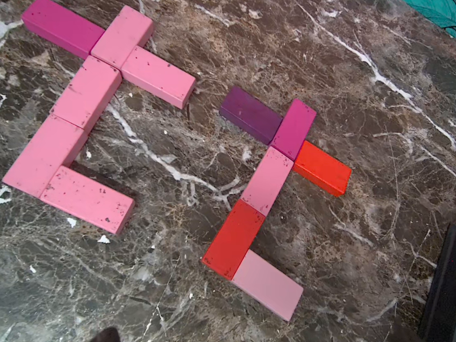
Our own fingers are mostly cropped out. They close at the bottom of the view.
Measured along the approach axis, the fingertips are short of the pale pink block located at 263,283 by 11.6 cm.
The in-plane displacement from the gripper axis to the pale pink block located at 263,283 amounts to 0.7 cm right and 9.2 cm down.
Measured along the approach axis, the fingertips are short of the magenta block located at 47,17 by 21.5 cm.
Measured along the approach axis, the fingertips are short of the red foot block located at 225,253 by 12.5 cm.
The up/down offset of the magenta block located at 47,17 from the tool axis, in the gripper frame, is 10.0 cm up.
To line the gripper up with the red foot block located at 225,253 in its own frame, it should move 2.6 cm left and 6.9 cm down.
